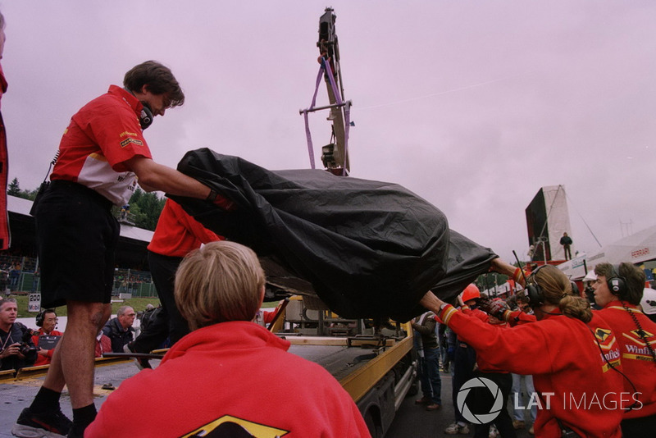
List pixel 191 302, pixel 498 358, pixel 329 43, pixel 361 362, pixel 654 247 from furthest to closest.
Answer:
1. pixel 654 247
2. pixel 329 43
3. pixel 361 362
4. pixel 498 358
5. pixel 191 302

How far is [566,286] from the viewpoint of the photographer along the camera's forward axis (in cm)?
260

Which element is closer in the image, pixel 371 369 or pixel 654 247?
pixel 371 369

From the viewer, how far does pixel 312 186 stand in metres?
1.99

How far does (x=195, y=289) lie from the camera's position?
3.64 ft

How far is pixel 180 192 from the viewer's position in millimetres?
1596

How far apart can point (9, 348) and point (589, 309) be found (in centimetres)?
516

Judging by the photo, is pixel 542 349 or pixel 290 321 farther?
pixel 290 321

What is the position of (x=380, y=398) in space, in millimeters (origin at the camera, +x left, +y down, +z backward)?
(-484, 1667, -3604)

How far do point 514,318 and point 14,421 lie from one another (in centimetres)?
343

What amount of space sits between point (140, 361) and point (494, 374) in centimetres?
362

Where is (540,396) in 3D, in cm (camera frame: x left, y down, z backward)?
(-135, 113, -246)

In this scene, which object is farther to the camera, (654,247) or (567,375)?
(654,247)

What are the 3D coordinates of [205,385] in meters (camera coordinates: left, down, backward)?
(0.29, 0.39, -0.90)

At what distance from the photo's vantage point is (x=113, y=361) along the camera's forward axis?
377cm

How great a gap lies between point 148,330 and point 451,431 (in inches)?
174

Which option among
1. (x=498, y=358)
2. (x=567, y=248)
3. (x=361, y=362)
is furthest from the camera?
(x=567, y=248)

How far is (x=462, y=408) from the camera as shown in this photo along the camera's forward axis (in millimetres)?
4816

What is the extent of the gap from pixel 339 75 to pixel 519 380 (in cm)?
615

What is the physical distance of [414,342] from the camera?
721 cm

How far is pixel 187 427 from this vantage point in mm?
858

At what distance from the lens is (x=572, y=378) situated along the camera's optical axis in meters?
2.29

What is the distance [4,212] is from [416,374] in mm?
7114
